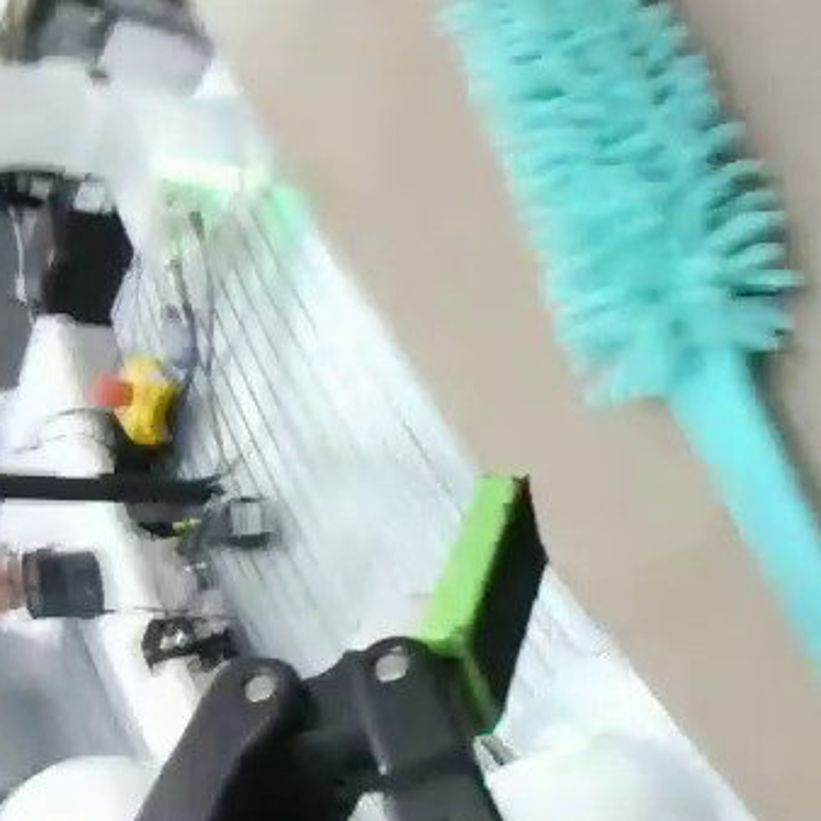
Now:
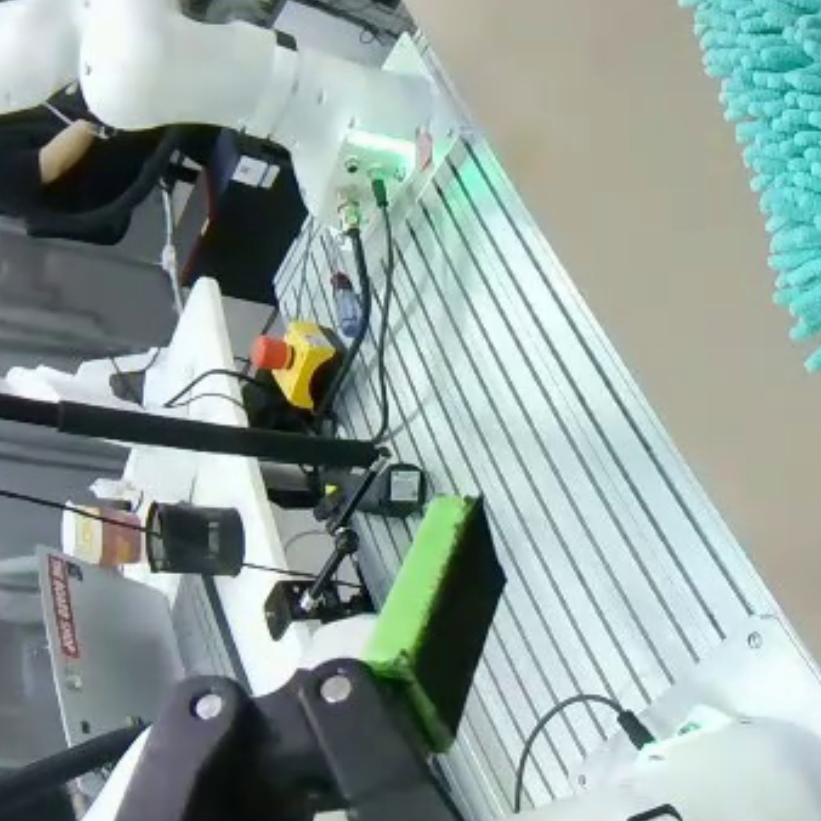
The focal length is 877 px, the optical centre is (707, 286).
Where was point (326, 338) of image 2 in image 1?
[161, 373]
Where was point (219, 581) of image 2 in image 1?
[96, 624]
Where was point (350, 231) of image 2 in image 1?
[173, 265]
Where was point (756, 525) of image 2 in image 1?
[558, 559]
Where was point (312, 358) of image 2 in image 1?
[150, 394]
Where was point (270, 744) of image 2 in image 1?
on the gripper
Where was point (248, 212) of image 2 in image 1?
[91, 241]
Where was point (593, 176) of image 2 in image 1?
[382, 208]
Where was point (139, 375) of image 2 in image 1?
out of view
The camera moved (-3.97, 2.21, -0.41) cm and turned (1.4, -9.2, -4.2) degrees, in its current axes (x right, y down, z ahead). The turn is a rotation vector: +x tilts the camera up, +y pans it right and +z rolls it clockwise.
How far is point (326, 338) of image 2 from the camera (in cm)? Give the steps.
Match in image 1: (161, 373)
Lens distortion: too large to triangulate
Depth ≈ 95.0 cm
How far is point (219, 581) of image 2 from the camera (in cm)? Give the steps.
Match in image 1: (96, 624)
Lens distortion: too large to triangulate
Depth ≈ 87.0 cm
